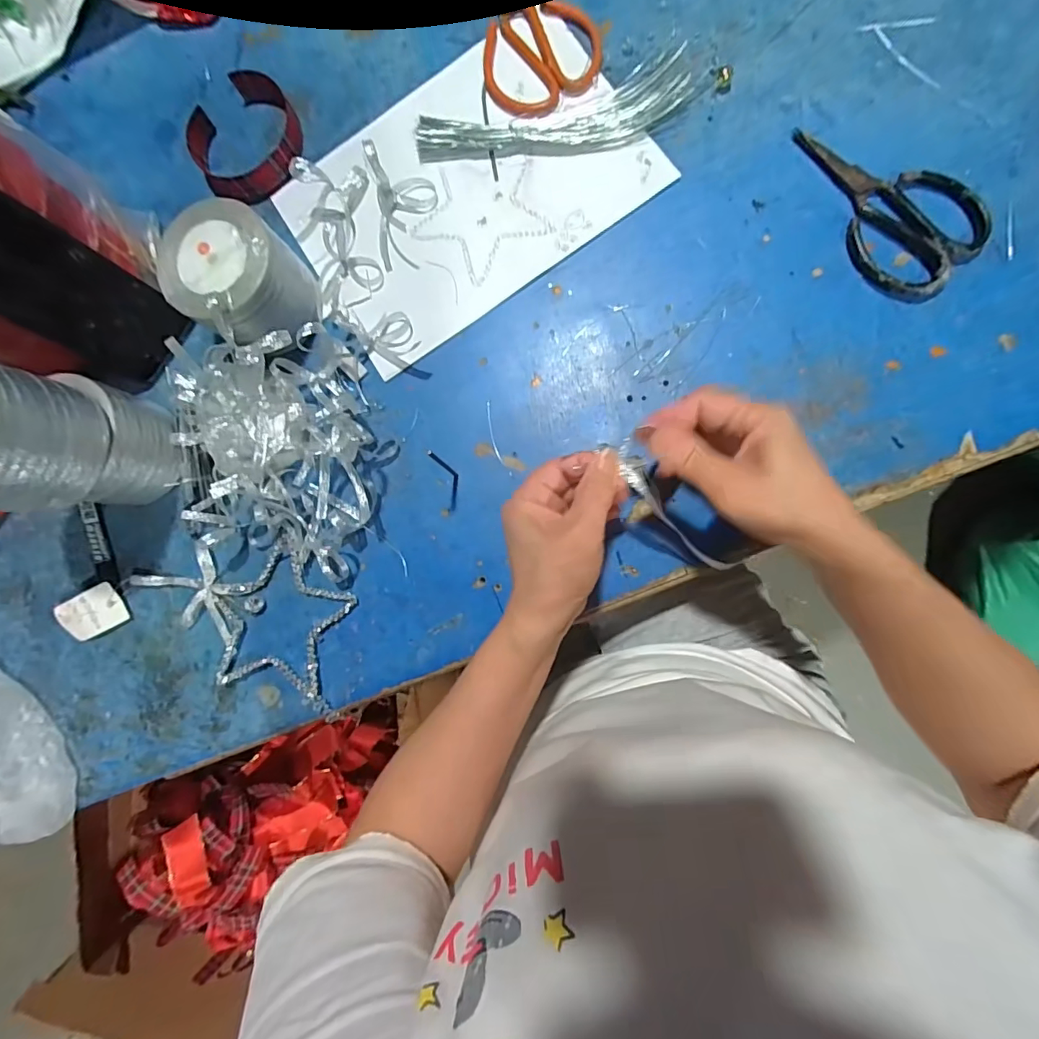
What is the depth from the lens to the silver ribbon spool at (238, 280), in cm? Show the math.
Opposite edges: (181, 213), (295, 334)
Real size across the view ~ 13.6 cm
Size in pixels = sqrt((295 - 181)**2 + (334 - 213)**2) = 166 px
Focal length ~ 500 px
Depth = focal length * real size / size in pixels = 500 * 13.6 / 166 = 41.0 cm
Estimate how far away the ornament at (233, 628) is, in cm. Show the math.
Opposite edges: (126, 578), (326, 631)
Real size across the view ~ 17.8 cm
Size in pixels = sqrt((326 - 126)**2 + (631 - 578)**2) = 207 px
Depth = focal length * real size / size in pixels = 500 * 17.8 / 207 = 43.0 cm
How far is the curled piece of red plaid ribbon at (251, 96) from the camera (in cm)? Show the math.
Opposite edges: (205, 180), (288, 98)
Real size across the view ~ 10.4 cm
Size in pixels = sqrt((288 - 205)**2 + (180 - 98)**2) = 117 px
Depth = focal length * real size / size in pixels = 500 * 10.4 / 117 = 44.4 cm
